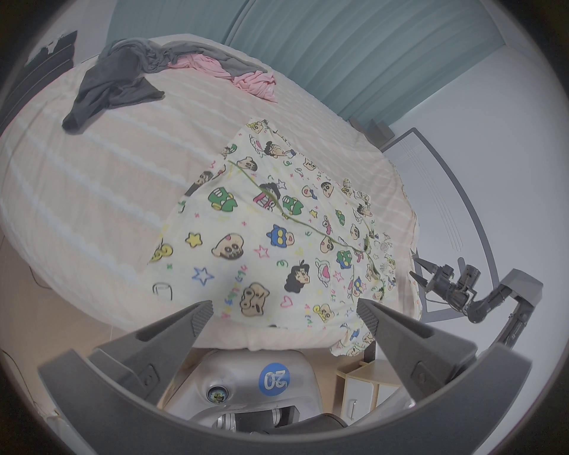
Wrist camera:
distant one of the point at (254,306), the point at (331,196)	The point at (331,196).
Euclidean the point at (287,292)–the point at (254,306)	6.1 cm.
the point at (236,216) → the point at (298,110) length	65.5 cm.
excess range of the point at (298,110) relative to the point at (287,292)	36.3 cm.
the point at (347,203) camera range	45.2 cm.
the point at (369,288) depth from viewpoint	36.1 cm.
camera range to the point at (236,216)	23.5 cm.
